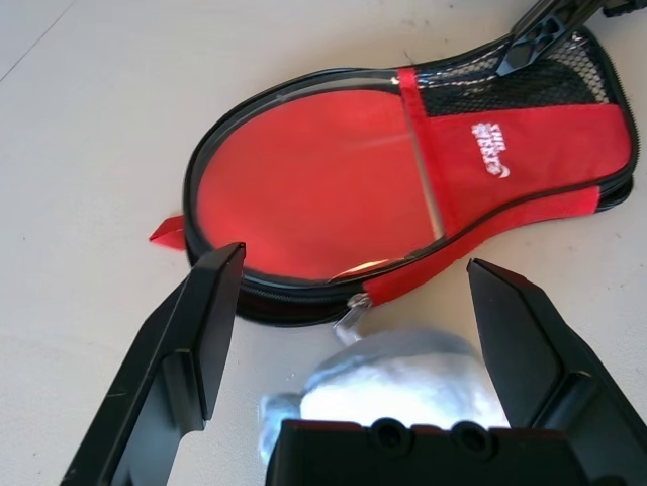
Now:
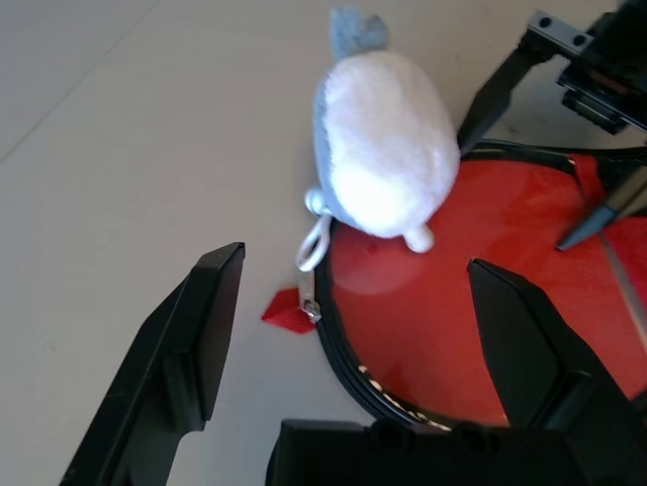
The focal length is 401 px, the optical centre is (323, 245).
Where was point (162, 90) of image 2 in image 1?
[57, 37]
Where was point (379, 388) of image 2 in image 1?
hidden
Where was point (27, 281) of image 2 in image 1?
out of view
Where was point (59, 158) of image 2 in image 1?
out of view
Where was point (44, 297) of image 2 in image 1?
out of view
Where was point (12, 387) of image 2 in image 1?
out of view
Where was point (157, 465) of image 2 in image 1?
on the gripper
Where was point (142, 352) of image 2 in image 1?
on the gripper
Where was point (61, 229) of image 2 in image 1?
out of view
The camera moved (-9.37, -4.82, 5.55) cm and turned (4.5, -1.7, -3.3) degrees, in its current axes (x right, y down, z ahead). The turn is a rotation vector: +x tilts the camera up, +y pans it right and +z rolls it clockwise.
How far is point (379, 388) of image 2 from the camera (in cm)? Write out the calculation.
Same point in image 1: hidden, so can't triangulate
Depth: about 20.3 cm
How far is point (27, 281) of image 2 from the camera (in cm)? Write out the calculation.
Same point in image 1: out of view, so can't triangulate
Depth: about 27.9 cm
